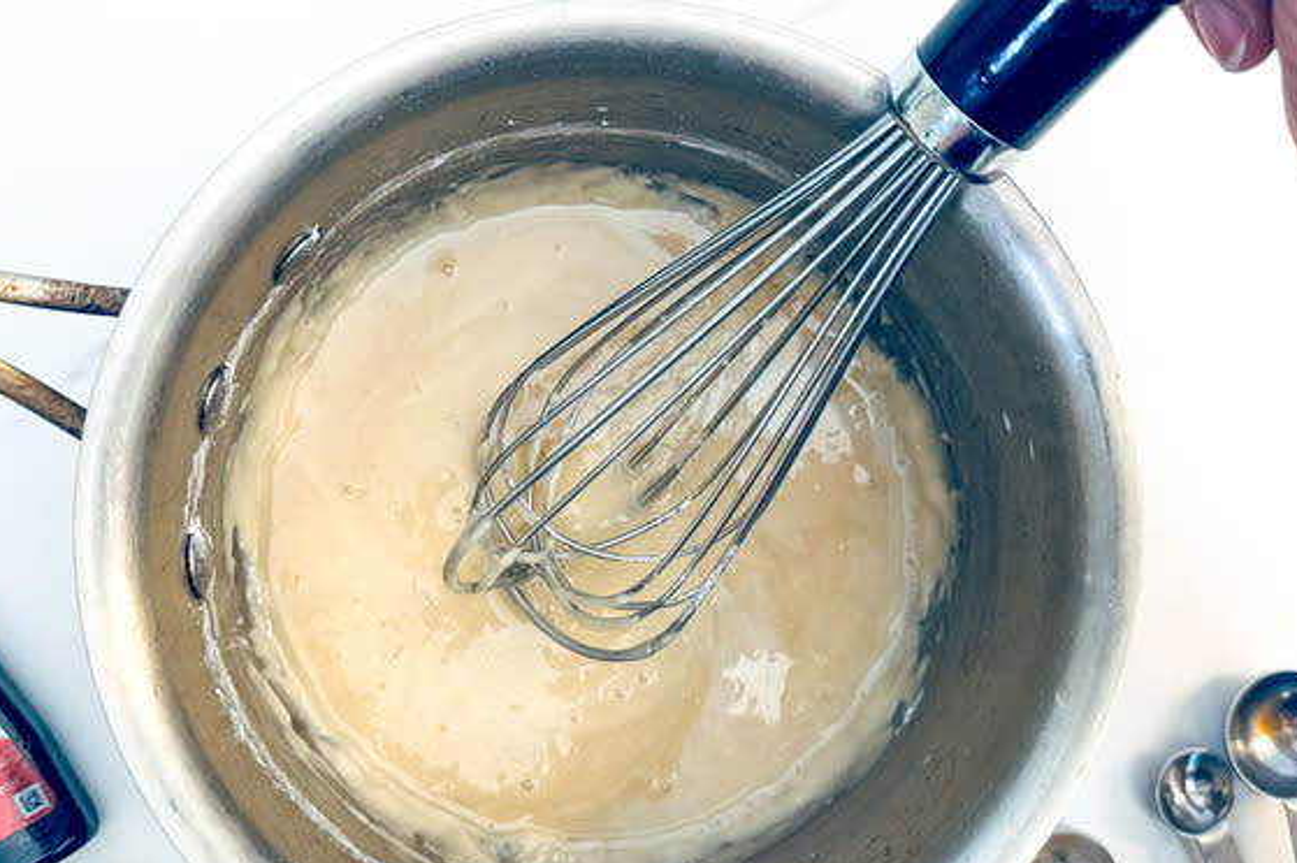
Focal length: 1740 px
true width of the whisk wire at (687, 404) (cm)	5
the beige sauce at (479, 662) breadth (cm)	15
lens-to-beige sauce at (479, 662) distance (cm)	35
